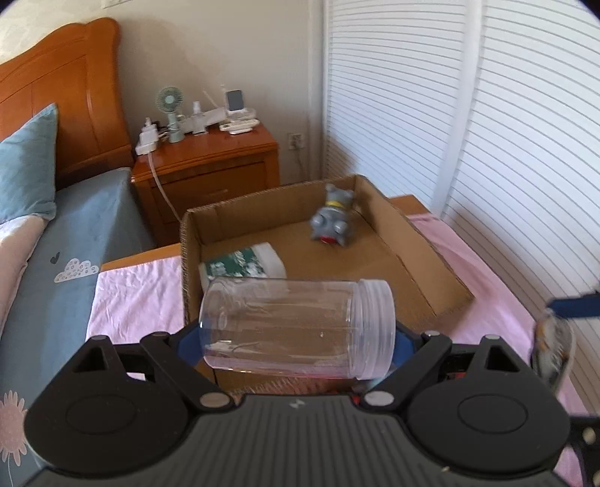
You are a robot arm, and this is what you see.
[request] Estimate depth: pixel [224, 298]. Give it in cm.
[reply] 12.4 cm
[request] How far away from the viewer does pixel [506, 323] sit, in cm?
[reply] 27.5 cm
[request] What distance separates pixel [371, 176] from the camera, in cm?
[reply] 99.9 cm
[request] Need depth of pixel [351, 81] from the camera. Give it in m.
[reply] 0.905 m
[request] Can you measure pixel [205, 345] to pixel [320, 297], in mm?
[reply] 57 mm
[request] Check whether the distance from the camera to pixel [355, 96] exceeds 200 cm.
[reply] No
